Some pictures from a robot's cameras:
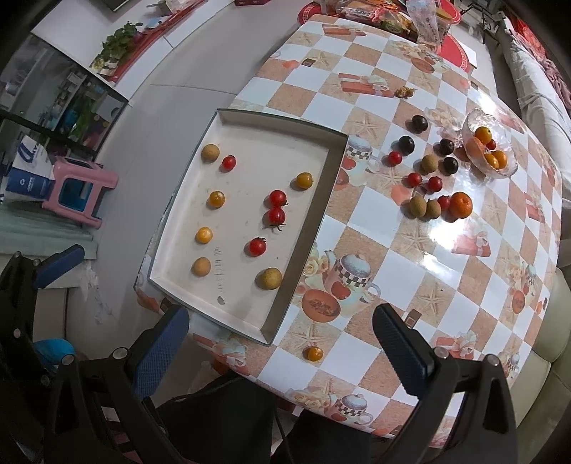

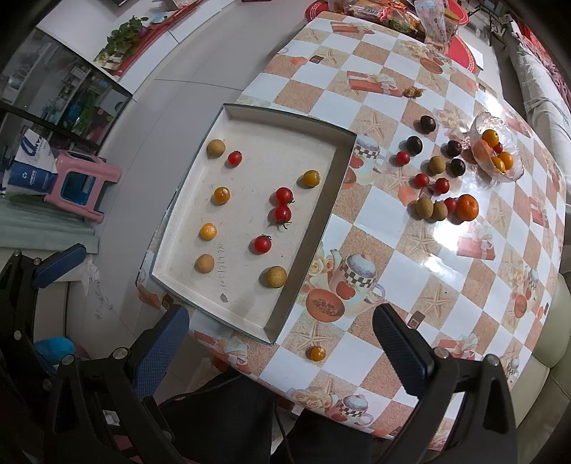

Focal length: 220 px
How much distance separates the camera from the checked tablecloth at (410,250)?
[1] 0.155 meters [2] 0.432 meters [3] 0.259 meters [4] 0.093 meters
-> [3]
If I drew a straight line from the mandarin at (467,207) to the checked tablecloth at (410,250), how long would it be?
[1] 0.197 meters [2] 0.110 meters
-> [2]
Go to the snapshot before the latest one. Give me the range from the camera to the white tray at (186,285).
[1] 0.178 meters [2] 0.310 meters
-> [2]
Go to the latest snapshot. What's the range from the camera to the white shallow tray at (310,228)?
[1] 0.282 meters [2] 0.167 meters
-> [1]
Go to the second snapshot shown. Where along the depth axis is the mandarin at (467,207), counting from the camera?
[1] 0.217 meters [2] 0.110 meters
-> [1]
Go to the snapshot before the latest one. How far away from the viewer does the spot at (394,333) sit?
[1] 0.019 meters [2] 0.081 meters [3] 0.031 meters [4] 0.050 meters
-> [2]
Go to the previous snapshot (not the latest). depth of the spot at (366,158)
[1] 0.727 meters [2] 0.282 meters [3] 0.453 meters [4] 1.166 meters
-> [2]
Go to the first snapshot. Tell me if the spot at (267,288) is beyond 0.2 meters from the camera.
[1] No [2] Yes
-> [2]
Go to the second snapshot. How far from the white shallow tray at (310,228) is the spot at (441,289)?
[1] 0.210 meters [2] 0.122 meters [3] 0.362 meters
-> [1]
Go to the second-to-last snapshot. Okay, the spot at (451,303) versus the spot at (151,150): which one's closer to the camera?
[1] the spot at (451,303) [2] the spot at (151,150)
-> [1]
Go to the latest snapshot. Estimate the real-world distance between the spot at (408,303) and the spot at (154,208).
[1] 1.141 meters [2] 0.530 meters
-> [1]
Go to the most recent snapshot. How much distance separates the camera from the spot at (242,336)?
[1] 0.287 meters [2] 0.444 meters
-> [1]
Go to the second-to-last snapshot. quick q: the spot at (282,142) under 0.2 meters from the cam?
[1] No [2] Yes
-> [1]
